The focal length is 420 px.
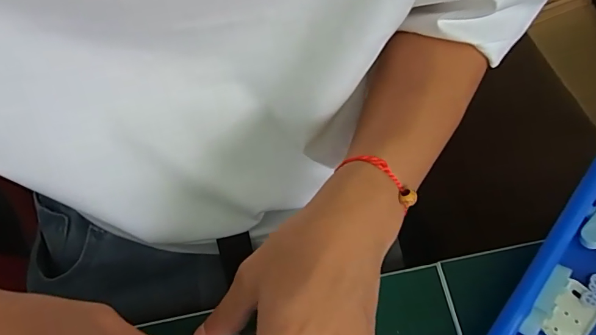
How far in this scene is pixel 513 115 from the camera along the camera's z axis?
618 mm

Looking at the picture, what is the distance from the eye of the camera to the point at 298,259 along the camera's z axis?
0.699 ft

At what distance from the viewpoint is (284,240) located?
22.6 centimetres

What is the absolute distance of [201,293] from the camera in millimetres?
328

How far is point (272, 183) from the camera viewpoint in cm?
28.7

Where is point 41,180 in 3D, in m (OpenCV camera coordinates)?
(-0.149, 0.008, 0.242)

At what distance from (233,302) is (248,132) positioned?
0.11 m

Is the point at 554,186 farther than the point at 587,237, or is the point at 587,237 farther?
the point at 554,186

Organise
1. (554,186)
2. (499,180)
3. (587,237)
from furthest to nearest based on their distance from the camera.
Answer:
(499,180)
(554,186)
(587,237)

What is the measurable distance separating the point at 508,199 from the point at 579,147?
0.392 feet

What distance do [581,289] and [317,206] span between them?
0.584 ft

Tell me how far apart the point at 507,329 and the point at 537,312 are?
0.086ft

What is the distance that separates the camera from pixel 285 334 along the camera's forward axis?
0.19 meters

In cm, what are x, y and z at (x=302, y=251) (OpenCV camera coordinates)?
(0.2, 4.4, 21.6)

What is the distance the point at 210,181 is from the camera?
0.28 m

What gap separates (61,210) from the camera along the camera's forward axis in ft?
1.14

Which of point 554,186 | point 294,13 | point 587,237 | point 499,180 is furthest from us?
point 499,180

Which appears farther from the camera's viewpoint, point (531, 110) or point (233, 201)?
point (531, 110)

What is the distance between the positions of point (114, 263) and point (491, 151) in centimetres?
54.8

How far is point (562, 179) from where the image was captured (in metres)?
0.55

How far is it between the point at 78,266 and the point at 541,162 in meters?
0.57

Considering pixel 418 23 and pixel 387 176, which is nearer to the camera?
pixel 387 176

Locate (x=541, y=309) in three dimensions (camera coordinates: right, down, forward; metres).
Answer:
(0.143, 0.084, 0.247)
